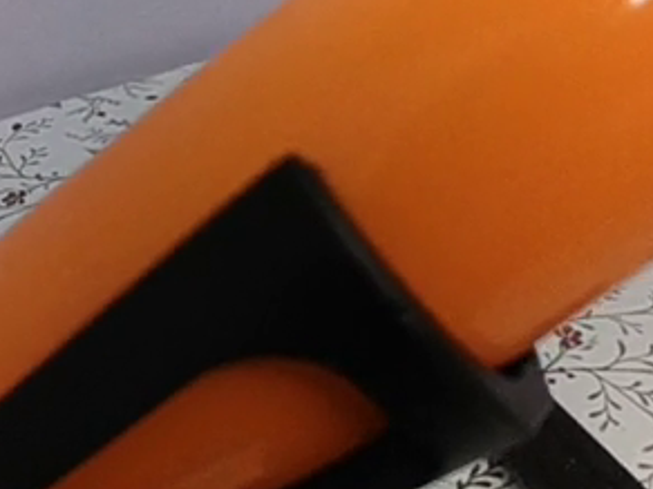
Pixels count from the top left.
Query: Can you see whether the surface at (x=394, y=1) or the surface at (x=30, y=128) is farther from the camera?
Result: The more distant is the surface at (x=30, y=128).
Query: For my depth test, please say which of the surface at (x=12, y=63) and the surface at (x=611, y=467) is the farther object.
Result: The surface at (x=12, y=63) is more distant.
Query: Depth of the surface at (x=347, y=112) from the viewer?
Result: Somewhere near 4.5 cm.
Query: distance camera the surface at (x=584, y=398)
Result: 33.4 cm.
